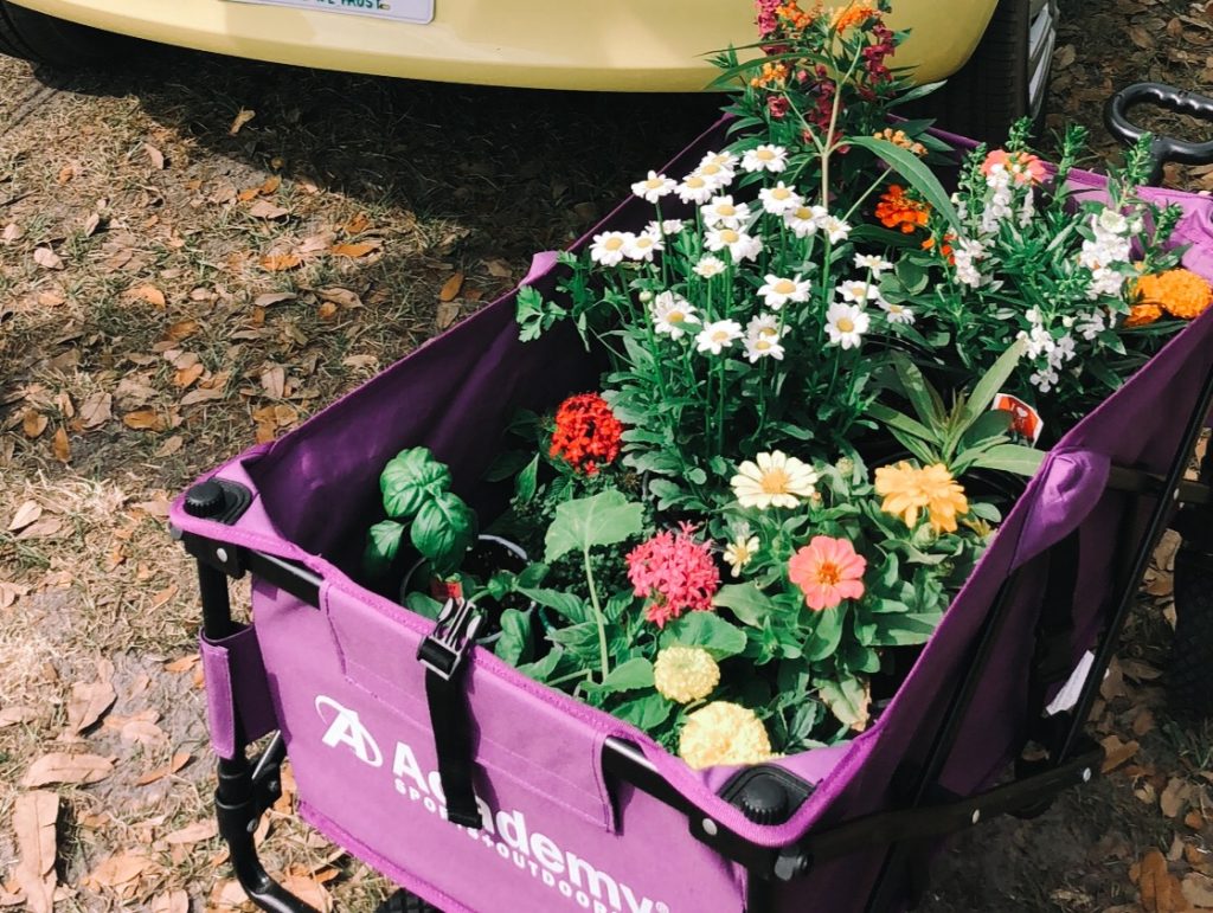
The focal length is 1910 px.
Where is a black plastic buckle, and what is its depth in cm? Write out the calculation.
Location: (450, 638)
Edge pixels: (432, 672), (469, 599)
Apparent size = √((469 - 432)² + (672 - 599)²) = 82 px
Physical size ≈ 5.5 cm
Distance = focal length · physical size / apparent size = 1910 · 5.5 / 82 = 128.1 cm
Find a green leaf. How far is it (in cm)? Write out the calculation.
Location: (912, 174)
Edge pixels: (848, 136), (960, 219)
Apparent size = √((960 - 848)² + (219 - 136)²) = 139 px
Physical size ≈ 10.9 cm
Distance = focal length · physical size / apparent size = 1910 · 10.9 / 139 = 149.8 cm
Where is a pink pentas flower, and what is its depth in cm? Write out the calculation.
Location: (673, 574)
Edge pixels: (662, 627), (680, 523)
Apparent size = √((680 - 662)² + (627 - 523)²) = 106 px
Physical size ≈ 7.8 cm
Distance = focal length · physical size / apparent size = 1910 · 7.8 / 106 = 140.5 cm
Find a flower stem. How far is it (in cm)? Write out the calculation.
Location: (597, 615)
Edge pixels: (585, 548), (605, 679)
Apparent size = √((605 - 585)² + (679 - 548)²) = 133 px
Physical size ≈ 9.9 cm
Distance = focal length · physical size / apparent size = 1910 · 9.9 / 133 = 142.2 cm
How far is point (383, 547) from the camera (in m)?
1.477
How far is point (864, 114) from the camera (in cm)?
161.7
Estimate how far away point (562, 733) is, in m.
1.253
